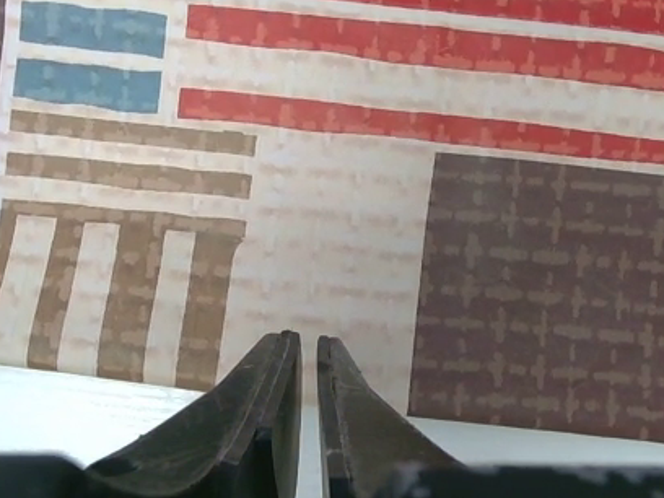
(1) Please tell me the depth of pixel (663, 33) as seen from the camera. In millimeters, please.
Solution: I'd say 205 millimeters.
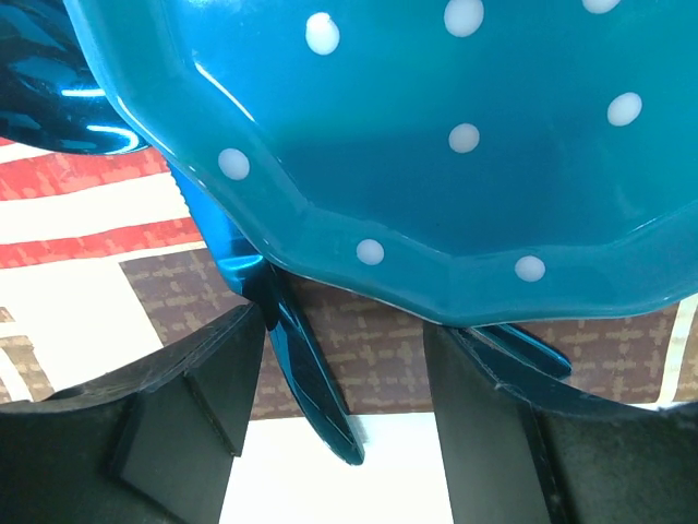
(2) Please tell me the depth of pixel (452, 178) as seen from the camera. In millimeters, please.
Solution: I'd say 112 millimeters.
